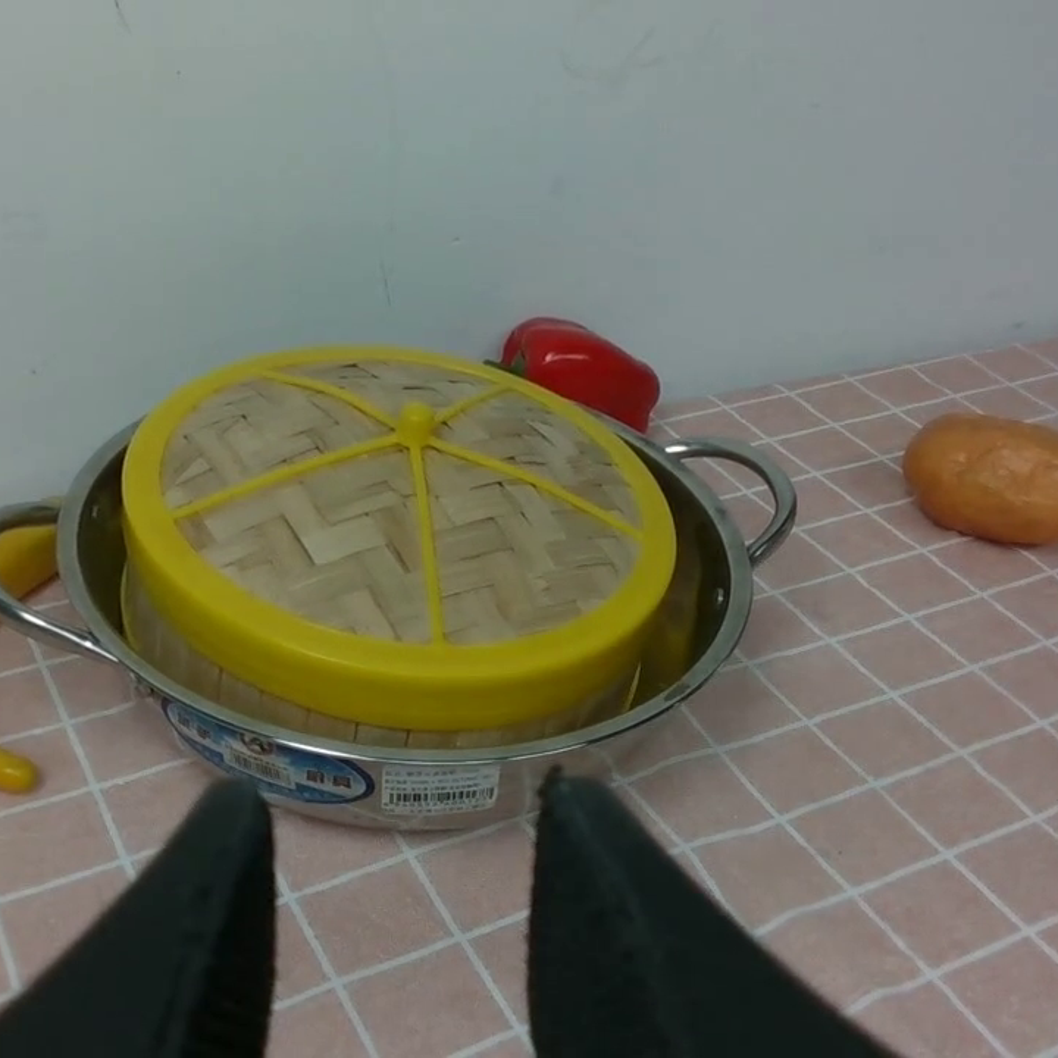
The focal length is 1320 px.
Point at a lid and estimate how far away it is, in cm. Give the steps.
Position in the image: (443, 614)
Edges: (125, 499), (669, 577)
Span in the image = √((669 - 125)² + (577 - 499)²) = 550 px
True span ≈ 20.4 cm
Depth = focal length × true span / span in the image = 1320 × 20.4 / 550 = 49.0 cm
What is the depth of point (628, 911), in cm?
9.0
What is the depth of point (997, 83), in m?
0.76
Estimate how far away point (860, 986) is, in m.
0.45
